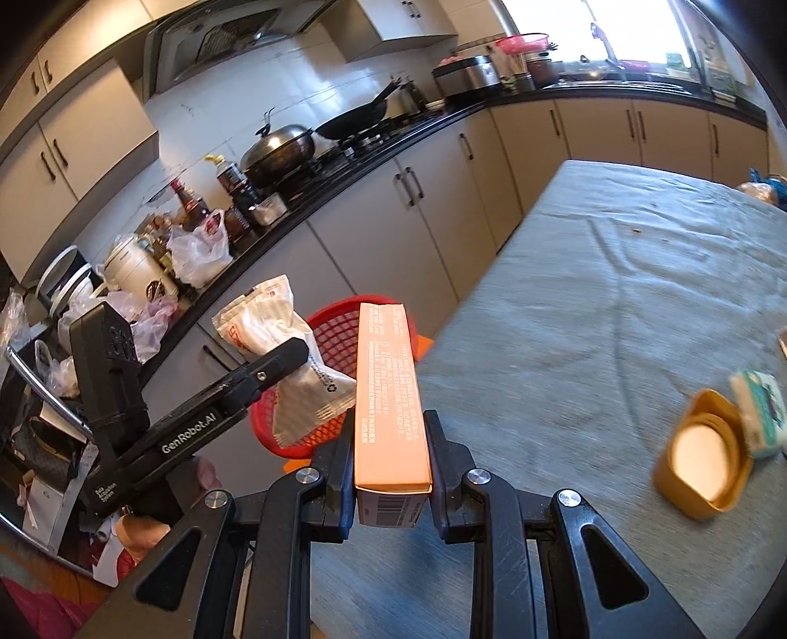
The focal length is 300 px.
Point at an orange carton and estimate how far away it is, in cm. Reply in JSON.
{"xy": [392, 451], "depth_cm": 8.9}
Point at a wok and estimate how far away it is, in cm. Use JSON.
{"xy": [362, 118], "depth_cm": 93.0}
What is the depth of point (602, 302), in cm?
21.0
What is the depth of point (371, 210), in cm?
87.9
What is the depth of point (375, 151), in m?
0.863
